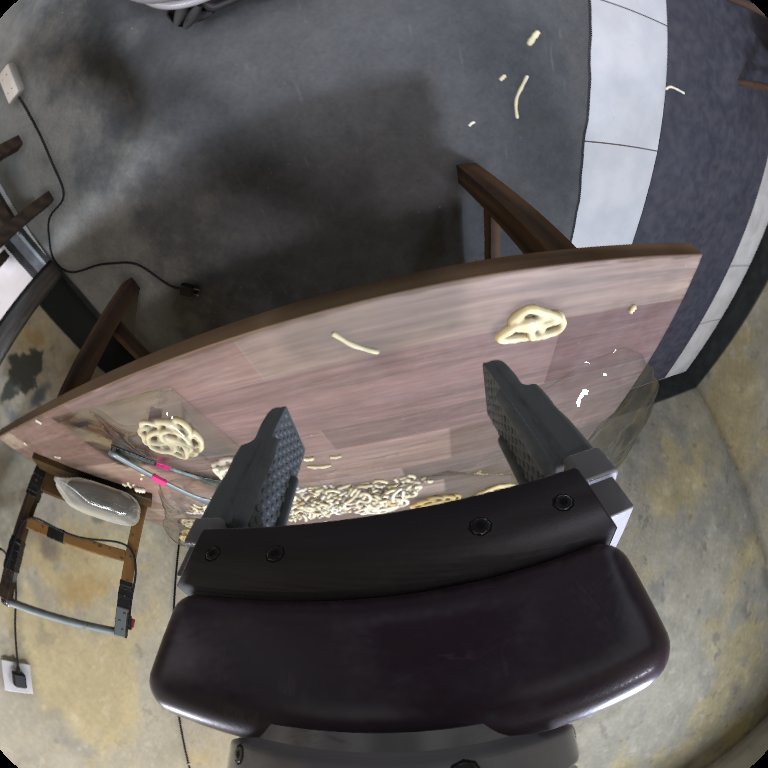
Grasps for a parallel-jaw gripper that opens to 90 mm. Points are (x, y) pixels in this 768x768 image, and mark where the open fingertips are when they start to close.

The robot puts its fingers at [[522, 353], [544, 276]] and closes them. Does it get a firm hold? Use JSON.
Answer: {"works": true}

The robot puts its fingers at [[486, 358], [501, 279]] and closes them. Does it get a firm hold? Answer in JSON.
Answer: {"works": false, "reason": "slips"}

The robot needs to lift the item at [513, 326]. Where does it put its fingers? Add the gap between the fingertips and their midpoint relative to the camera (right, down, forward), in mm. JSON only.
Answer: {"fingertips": [[520, 344], [544, 290]], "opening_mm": 58, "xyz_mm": [118, -51, 233]}

